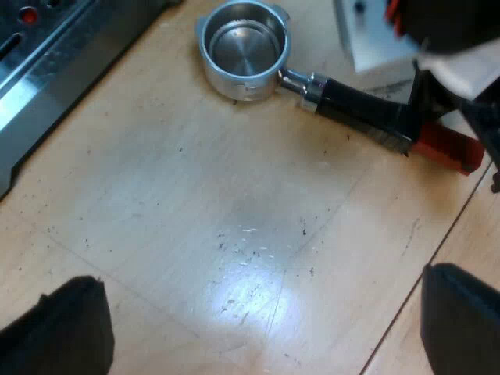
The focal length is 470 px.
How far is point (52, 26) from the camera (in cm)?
27.3
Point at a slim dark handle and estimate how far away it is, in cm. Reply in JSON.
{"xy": [391, 123], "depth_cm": 30.9}
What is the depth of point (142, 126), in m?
0.324
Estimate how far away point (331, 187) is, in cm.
33.0
